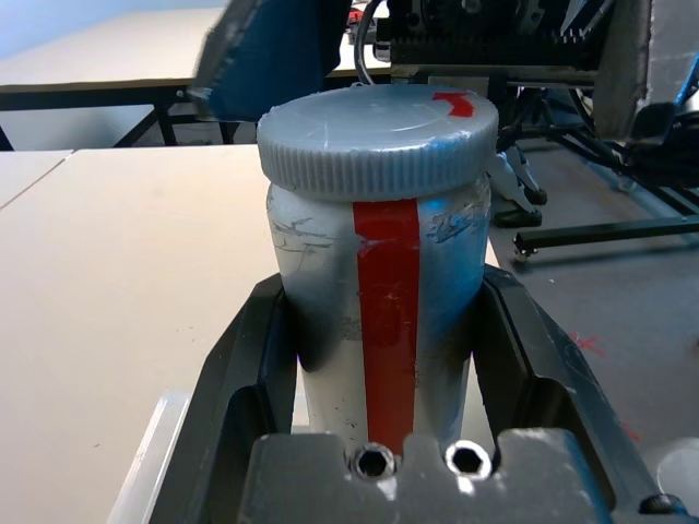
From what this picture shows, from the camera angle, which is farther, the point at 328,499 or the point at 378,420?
the point at 378,420

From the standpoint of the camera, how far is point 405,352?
0.094 metres

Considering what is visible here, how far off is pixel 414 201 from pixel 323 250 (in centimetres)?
2.0

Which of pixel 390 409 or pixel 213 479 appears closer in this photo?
pixel 213 479

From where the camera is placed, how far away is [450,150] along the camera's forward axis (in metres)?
0.075

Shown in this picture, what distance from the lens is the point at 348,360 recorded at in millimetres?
97

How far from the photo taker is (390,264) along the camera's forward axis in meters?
0.084

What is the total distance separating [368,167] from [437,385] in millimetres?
57

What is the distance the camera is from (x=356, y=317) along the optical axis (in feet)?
0.300

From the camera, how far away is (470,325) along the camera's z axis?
0.338 feet

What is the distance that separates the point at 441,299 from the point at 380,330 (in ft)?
0.047

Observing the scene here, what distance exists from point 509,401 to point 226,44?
0.306 ft

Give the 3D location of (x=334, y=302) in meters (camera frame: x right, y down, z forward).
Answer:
(-0.003, 0.008, 0.091)

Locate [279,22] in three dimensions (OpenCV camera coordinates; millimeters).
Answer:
(-17, -56, 99)

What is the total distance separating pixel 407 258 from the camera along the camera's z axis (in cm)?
8.4

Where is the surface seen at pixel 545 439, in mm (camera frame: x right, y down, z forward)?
(29, 27, 65)

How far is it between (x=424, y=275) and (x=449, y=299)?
0.40 inches

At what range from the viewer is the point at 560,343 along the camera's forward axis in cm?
8.4

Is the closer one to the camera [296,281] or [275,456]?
[275,456]

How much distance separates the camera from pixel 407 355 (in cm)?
9.4
